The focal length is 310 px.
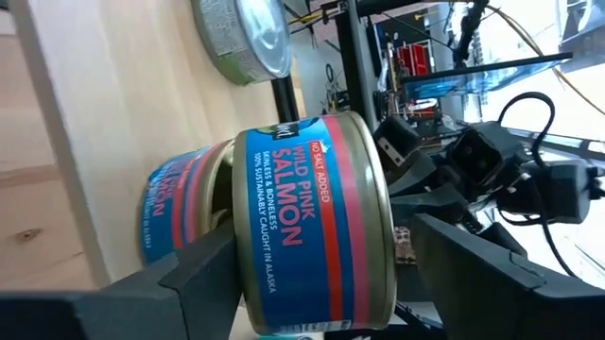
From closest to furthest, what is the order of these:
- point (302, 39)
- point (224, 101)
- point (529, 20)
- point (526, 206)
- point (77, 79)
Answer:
1. point (77, 79)
2. point (224, 101)
3. point (526, 206)
4. point (302, 39)
5. point (529, 20)

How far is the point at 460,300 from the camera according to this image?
78 millimetres

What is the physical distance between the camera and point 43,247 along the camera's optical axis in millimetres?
222

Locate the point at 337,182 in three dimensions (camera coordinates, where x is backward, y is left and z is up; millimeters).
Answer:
(-92, -10, -3)

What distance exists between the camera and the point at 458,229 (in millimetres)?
90

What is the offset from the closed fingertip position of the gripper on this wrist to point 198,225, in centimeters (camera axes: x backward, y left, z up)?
(-0.9, 5.1, -0.1)

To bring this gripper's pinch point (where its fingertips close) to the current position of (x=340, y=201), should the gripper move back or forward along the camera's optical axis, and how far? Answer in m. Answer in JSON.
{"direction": "back", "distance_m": 0.019}

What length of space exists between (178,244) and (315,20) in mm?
1079

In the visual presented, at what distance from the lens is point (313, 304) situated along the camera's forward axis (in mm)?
92

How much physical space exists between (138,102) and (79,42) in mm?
32

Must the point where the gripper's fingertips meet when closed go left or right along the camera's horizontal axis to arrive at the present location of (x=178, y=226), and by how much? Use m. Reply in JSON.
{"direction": "left", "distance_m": 0.061}

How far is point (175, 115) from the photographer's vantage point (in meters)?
0.165

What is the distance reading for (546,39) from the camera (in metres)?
3.276

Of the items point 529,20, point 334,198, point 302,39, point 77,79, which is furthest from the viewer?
point 529,20

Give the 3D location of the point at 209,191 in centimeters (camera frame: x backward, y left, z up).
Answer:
(-12.1, 3.8, -0.7)

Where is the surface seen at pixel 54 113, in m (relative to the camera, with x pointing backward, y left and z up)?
(-0.116, 0.096, 0.023)

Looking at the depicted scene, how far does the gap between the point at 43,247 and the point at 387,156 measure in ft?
1.042

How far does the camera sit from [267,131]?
109mm

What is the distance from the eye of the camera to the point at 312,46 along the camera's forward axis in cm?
325.7

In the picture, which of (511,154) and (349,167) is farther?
(511,154)

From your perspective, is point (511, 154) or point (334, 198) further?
point (511, 154)

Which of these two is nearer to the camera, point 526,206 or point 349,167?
point 349,167

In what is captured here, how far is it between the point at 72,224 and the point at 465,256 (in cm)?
28.4

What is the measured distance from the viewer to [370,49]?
1.154 meters

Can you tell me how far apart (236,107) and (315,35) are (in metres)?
3.386

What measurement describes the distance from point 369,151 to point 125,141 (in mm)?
108

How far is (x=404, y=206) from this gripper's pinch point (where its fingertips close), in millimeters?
155
